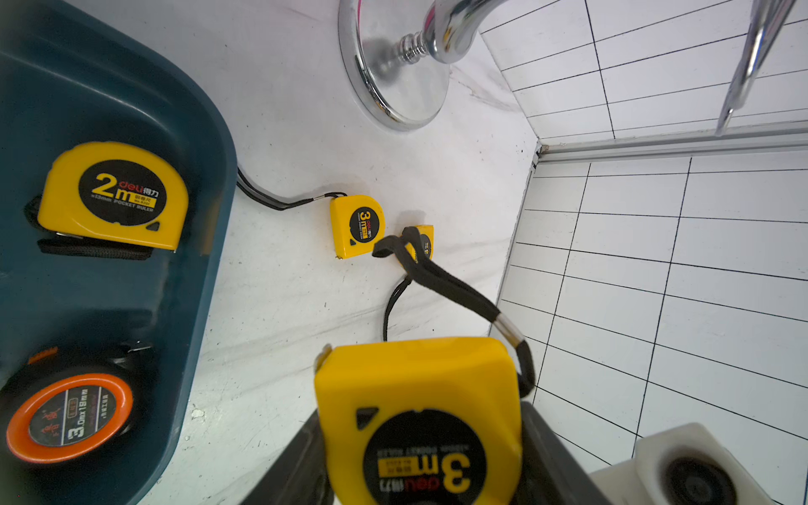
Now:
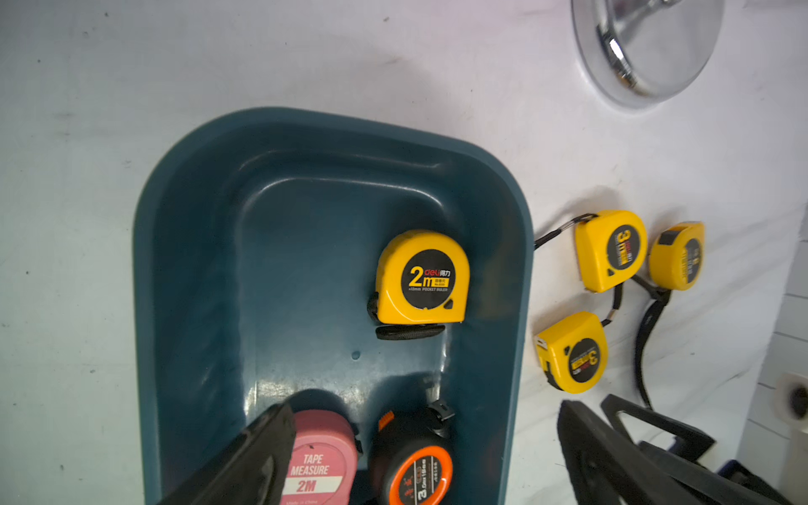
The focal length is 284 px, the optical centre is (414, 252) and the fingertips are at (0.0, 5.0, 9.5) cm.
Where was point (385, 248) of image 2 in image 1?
[70, 151]
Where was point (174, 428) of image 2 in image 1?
out of view
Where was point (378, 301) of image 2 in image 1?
[41, 200]
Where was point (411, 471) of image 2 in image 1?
[58, 403]
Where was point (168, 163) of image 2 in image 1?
out of view
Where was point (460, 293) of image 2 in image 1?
[172, 218]
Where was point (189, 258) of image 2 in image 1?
out of view
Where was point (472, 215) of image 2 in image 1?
[200, 151]
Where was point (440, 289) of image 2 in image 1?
[142, 208]
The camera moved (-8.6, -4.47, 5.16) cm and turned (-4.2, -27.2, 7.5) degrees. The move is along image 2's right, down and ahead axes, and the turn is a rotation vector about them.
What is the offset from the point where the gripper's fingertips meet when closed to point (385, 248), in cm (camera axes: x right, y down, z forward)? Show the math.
Same point in image 1: (70, 151)
Lens distortion: small
Corrected for the turn = (70, 151) rotated by (4.2, 27.2, -7.5) degrees = (281, 188)
Disparity in x = 281 - 385 = -104 px
Pixels from centre = 281 - 414 = -133 px
Depth = (focal length * move right - pixels from centre * move ahead) / disparity = (284 * (-8.6) - (-133) * 5.16) / (-104) = (-2442.4 - (-686.28)) / (-104) = -1756.12 / (-104) = 16.9 cm
Right of the camera = (x - centre x) * depth / focal length = (385 - 414) * 16.9 / 284 = -1.7 cm
Down from the camera = (y - centre y) * depth / focal length = (248 - 252) * 16.9 / 284 = -0.2 cm
From the fingertips = (right, down, depth) - fingertips = (-1.7, -0.2, 16.9) - (0.0, 5.0, 9.5) = (-1.7, -5.2, 7.4) cm
Between the fingers? no
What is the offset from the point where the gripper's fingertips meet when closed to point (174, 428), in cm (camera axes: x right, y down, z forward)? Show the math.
Same point in image 1: out of view, so can't triangulate
Depth ~ 11.0 cm
Right of the camera ~ -9.4 cm
Down from the camera ~ 6.4 cm
From the fingertips = (right, down, depth) - fingertips = (-9.4, 6.4, 11.0) - (0.0, 5.0, 9.5) = (-9.4, 1.4, 1.5) cm
Between the fingers? no
